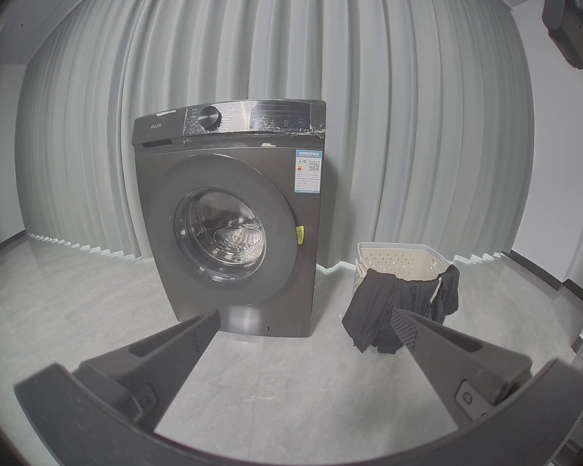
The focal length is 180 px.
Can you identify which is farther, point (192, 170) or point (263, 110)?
point (192, 170)

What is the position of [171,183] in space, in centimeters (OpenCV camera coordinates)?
(-33.7, -13.5, 44.9)

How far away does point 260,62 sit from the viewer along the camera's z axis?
72.9 cm

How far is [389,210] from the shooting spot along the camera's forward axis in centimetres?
105.5

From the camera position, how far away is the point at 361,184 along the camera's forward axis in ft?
3.339

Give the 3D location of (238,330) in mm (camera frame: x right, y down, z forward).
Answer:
(-224, 409, 702)

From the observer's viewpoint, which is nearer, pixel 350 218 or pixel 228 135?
pixel 228 135

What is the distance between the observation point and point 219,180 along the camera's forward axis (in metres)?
0.441

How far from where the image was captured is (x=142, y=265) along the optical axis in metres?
1.123

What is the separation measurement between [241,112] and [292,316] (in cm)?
67.7

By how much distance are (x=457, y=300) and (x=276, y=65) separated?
4.637 feet

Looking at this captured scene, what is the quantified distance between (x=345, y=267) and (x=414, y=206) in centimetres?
63.0

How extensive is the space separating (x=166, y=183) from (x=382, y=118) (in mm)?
1050

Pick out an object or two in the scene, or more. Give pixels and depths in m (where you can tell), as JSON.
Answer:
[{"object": "basket", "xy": [403, 262], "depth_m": 0.784}, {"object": "clothes", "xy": [392, 303], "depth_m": 0.532}, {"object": "machine", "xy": [235, 212]}]

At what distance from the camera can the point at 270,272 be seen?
20.86 inches

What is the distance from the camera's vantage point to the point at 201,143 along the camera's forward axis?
428 mm

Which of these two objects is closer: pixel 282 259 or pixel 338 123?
pixel 282 259

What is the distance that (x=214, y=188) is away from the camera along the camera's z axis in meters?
0.468
